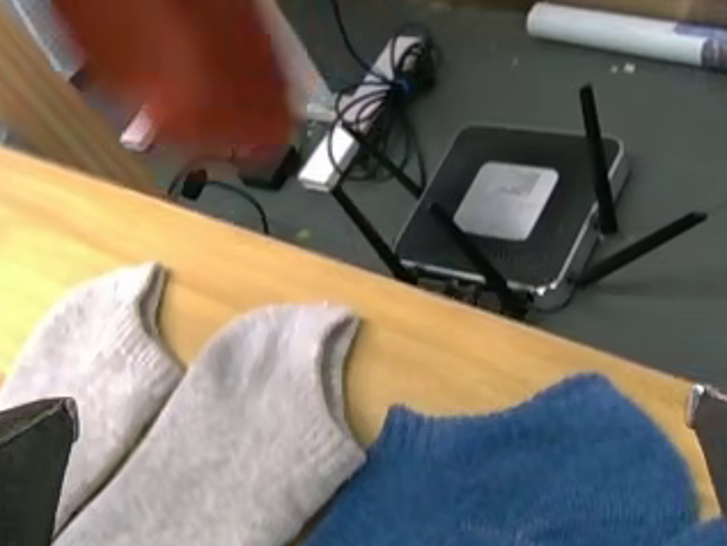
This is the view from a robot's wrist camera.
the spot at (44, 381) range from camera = 14.7 inches
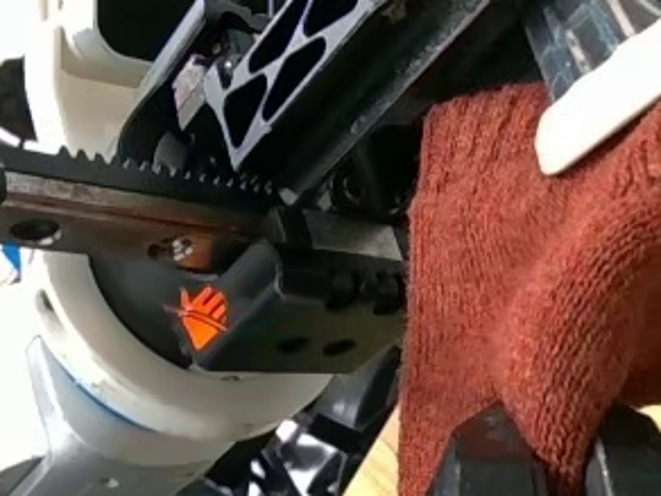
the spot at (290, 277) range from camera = 5.2 inches
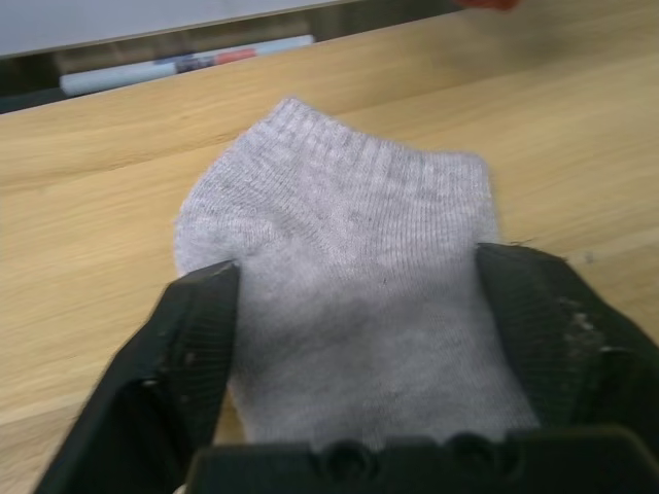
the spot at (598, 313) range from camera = 2.6 inches
